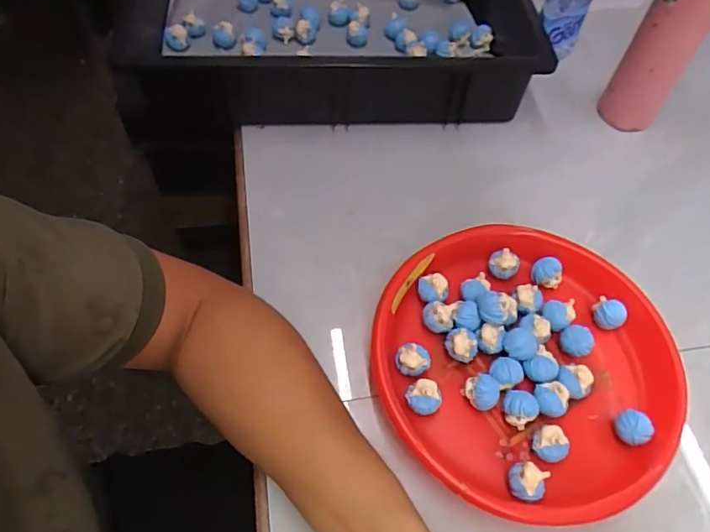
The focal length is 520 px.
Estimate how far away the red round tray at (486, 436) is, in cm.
44.3
